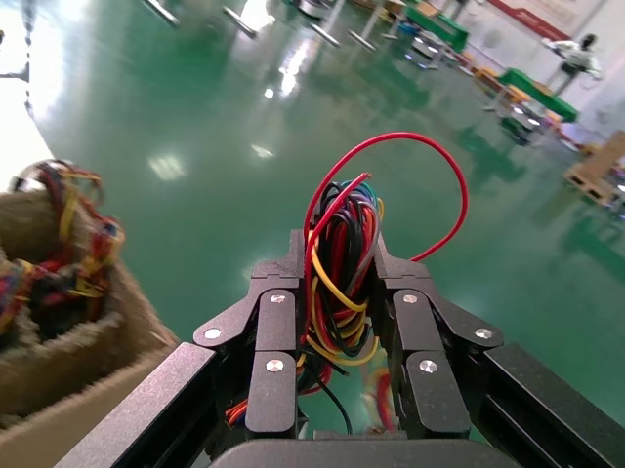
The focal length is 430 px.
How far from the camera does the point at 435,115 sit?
513.6 cm

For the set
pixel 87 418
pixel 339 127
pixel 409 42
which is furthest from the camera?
pixel 409 42

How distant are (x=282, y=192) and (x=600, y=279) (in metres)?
3.084

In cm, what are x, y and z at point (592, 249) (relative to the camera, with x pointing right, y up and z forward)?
(281.3, -15.3, 427.3)

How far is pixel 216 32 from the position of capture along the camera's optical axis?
12.665 ft

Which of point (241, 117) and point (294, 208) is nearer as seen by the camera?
point (294, 208)

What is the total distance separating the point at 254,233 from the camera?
2130mm

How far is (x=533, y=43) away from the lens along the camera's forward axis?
6292 millimetres

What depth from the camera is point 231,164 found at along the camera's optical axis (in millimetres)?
2474

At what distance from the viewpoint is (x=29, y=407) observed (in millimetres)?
431

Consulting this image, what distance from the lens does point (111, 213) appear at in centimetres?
181.2

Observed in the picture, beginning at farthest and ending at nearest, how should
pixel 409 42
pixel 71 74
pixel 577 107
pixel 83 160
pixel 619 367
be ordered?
pixel 409 42 > pixel 577 107 > pixel 619 367 > pixel 71 74 > pixel 83 160

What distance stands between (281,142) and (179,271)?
1.459 m

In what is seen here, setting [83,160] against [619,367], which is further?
[619,367]

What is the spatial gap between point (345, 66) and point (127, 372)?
4996 millimetres

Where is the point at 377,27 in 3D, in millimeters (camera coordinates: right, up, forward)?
(1108, 3527, 7290)

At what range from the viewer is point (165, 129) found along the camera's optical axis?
2434 mm

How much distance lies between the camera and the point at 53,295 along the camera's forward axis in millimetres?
442

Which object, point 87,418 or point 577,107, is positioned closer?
point 87,418

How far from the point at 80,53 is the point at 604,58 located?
20.680ft

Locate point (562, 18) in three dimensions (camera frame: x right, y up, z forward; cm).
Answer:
(348.6, 302.4, 595.9)

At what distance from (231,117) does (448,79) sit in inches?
202.41

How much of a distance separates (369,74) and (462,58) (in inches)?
107.79
